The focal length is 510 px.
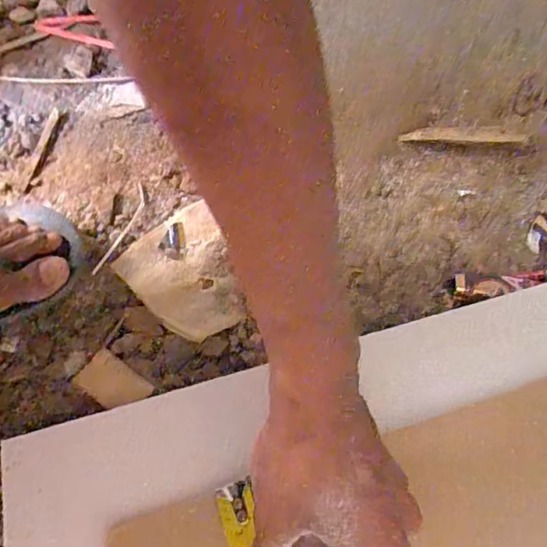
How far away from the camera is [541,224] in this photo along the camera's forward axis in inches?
17.51

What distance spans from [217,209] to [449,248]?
0.676 feet

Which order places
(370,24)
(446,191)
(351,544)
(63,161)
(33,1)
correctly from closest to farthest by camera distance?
(351,544)
(446,191)
(63,161)
(33,1)
(370,24)

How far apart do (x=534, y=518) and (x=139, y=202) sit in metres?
0.391

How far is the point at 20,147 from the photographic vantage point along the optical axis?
1.704 ft

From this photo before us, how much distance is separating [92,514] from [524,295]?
0.338 metres

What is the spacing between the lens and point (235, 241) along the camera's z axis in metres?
0.438

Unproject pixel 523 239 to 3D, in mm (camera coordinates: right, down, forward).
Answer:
(215, -29, 437)

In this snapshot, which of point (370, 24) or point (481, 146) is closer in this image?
point (481, 146)

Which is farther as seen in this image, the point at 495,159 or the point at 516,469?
the point at 495,159

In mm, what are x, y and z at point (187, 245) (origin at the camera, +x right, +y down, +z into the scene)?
(-75, -24, 443)

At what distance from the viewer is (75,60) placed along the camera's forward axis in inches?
21.88

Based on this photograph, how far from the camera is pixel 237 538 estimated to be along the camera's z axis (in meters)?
0.302

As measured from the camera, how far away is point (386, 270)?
1.411ft

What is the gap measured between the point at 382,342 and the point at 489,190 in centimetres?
20.3

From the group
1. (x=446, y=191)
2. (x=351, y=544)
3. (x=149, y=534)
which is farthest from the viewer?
(x=446, y=191)

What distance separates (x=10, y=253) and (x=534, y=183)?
0.463m

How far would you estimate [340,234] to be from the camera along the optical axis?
0.439m

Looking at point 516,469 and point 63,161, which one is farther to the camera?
point 63,161

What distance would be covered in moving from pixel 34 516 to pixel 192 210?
260mm

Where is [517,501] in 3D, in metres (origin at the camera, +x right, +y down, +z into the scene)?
(0.146, 0.137, 0.305)

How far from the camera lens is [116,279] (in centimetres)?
42.5

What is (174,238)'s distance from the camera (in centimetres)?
44.2
